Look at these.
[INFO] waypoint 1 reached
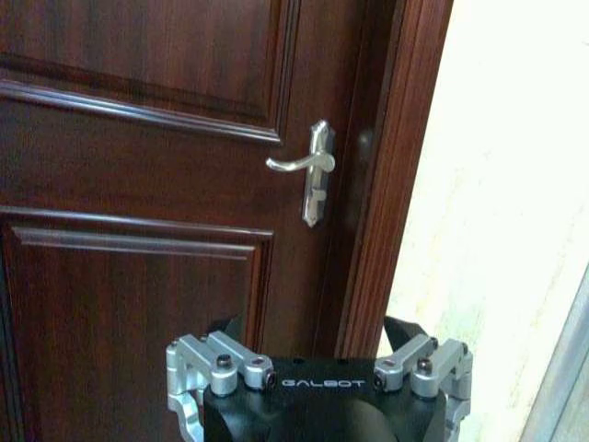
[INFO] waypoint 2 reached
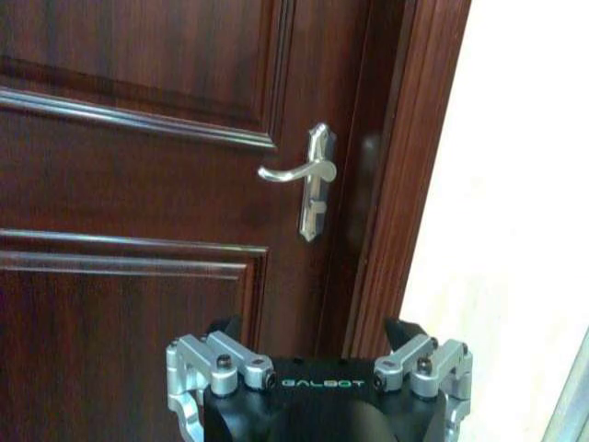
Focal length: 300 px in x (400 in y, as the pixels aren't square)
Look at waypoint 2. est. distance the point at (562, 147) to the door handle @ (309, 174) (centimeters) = 43.4
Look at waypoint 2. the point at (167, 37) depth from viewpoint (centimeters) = 40.9
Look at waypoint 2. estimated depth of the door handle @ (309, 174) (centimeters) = 45.8
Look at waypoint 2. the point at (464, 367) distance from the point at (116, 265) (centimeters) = 49.2
